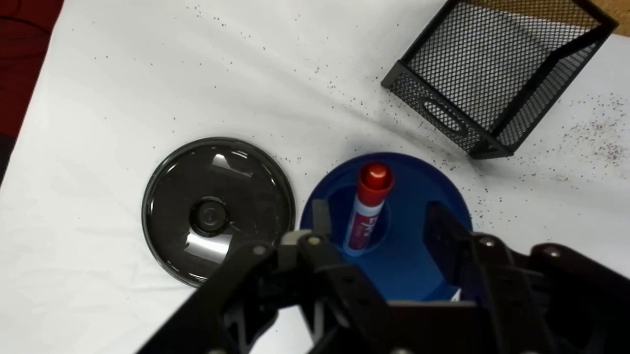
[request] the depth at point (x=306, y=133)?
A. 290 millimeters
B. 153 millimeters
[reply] A
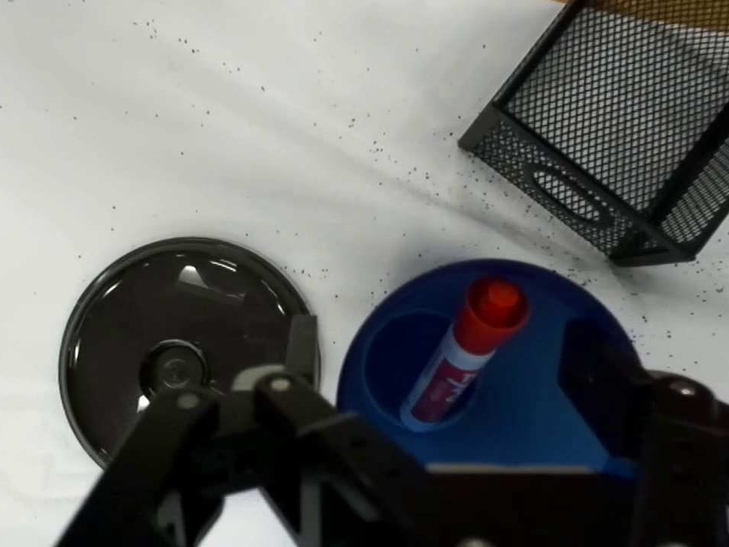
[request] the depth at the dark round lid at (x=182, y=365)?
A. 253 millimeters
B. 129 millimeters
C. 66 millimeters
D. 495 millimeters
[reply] A
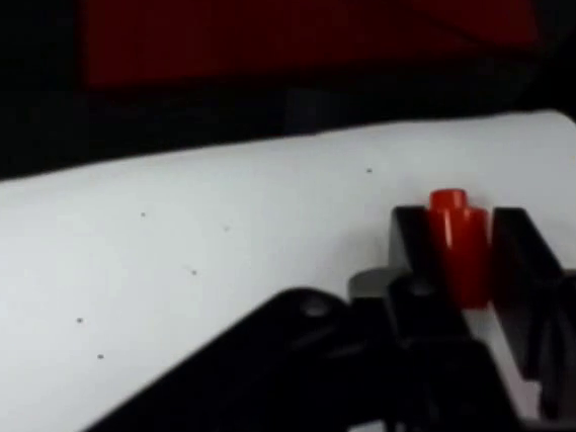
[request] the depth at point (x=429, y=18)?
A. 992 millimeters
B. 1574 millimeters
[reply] A
